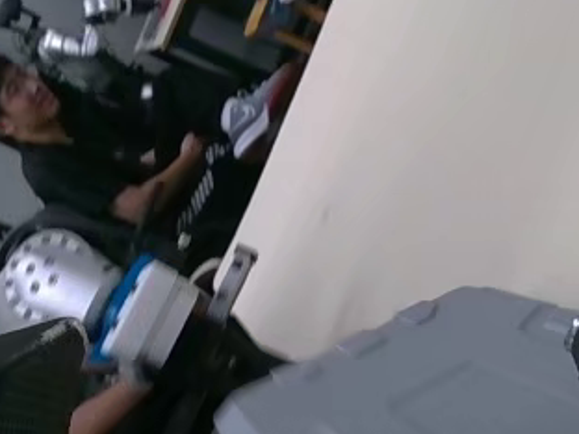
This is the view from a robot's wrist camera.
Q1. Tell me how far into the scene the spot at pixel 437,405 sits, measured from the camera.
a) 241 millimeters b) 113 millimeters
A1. a

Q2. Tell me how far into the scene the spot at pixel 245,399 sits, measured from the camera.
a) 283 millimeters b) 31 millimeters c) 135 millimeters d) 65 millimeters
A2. a

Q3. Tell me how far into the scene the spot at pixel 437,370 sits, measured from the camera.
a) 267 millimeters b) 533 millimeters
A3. a

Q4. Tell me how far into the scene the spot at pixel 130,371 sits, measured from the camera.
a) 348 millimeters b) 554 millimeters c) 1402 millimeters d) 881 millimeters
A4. a

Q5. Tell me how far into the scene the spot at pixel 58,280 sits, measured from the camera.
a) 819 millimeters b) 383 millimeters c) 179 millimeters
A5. b

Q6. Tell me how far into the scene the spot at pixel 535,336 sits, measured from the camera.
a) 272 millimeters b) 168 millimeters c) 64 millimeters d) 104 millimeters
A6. a

